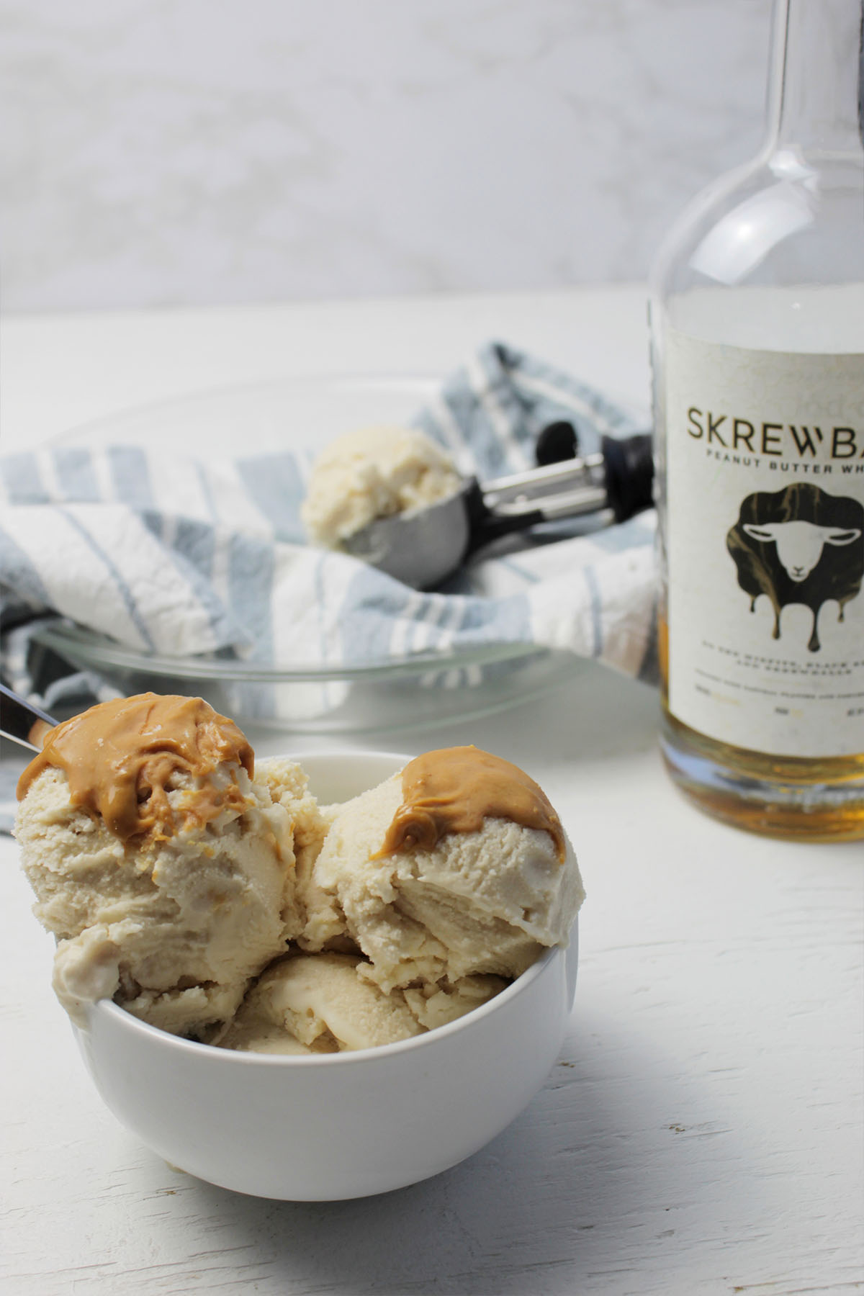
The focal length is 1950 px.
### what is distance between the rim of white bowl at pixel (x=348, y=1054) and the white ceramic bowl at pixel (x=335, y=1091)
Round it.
1 cm.

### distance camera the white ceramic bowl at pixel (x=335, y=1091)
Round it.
42 cm.

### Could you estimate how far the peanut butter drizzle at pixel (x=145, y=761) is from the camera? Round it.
45 cm.

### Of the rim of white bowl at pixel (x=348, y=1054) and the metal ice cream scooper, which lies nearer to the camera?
The rim of white bowl.

